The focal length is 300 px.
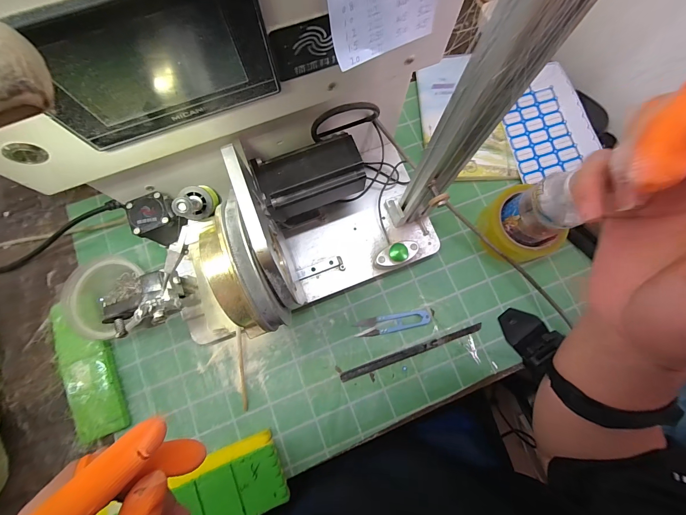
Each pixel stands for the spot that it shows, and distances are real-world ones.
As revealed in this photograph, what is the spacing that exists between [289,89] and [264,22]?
0.057 meters

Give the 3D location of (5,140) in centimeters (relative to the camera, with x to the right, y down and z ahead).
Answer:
(-21.4, -7.4, 19.2)

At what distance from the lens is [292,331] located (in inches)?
16.35

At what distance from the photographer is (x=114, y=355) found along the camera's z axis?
16.19 inches

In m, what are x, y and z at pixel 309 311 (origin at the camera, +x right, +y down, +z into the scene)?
(-0.047, 0.076, 0.422)

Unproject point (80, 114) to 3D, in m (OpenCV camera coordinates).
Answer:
(-0.160, -0.088, 0.186)

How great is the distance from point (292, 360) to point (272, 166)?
9.86 inches

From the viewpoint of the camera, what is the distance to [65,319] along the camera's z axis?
0.405 meters

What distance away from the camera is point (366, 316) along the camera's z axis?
0.417m

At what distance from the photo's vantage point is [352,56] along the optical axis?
206 millimetres

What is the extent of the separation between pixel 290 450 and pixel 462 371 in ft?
0.806

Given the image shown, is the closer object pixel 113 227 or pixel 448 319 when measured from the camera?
pixel 448 319

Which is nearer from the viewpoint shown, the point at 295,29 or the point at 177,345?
the point at 295,29

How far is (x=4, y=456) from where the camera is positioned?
15.21 inches

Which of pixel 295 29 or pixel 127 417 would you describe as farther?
pixel 127 417

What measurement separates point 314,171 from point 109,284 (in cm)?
34.5

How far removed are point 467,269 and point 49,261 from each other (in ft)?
1.994

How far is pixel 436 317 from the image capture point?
1.365ft

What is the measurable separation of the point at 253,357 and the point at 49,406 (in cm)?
27.2

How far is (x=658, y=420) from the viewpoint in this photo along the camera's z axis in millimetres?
207

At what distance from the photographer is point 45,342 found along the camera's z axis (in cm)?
41.8

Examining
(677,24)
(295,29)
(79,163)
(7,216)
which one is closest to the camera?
(295,29)

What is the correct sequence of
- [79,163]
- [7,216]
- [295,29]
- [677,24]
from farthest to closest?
[7,216], [677,24], [79,163], [295,29]
